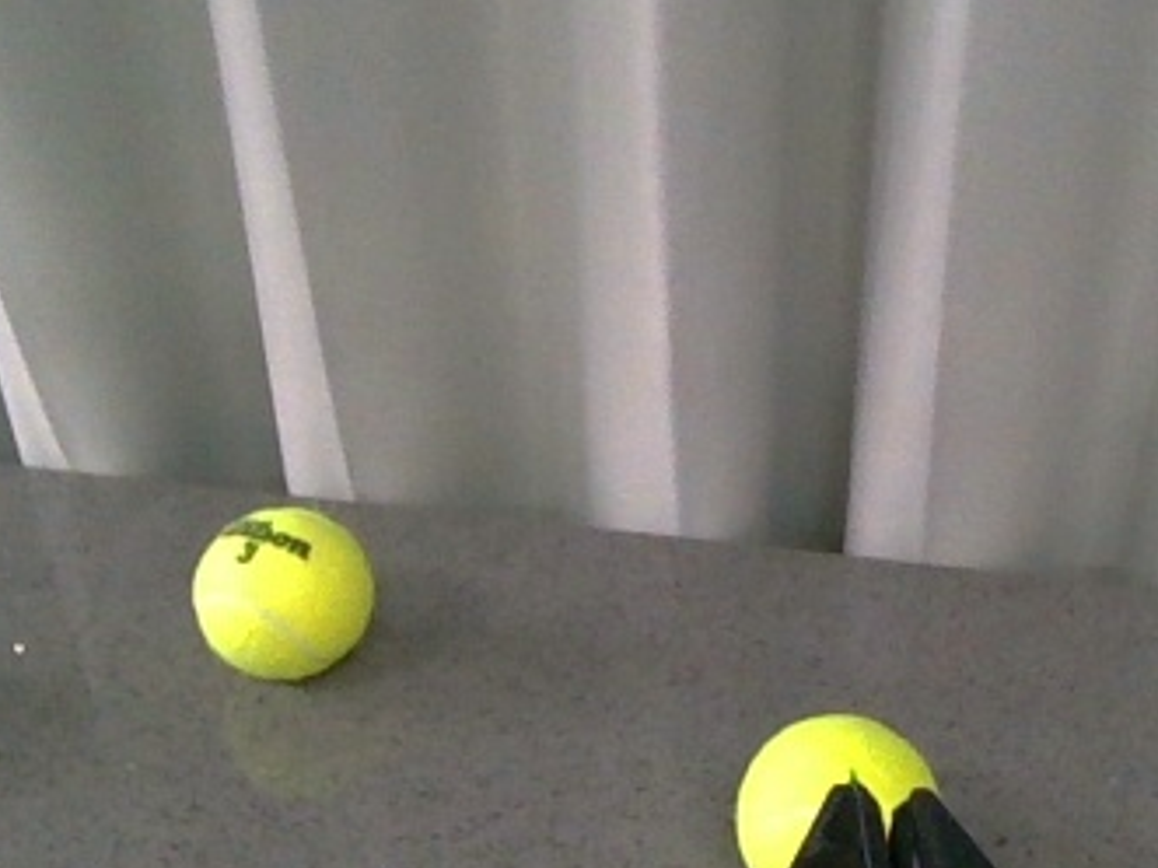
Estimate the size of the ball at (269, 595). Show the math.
True span ≈ 6.7 cm
Edges: (194, 595), (372, 595)
Apparent span = 372 − 194 = 178 px
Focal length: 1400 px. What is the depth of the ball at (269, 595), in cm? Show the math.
Depth = focal length × true span / apparent span = 1400 × 6.7 / 178 = 52.7 cm
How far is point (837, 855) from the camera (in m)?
0.09
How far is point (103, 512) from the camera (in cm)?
67.4
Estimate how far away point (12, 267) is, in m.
0.63
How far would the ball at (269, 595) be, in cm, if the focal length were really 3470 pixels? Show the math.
Depth = focal length × true span / apparent span = 3470 × 6.7 / 178 = 130.6 cm
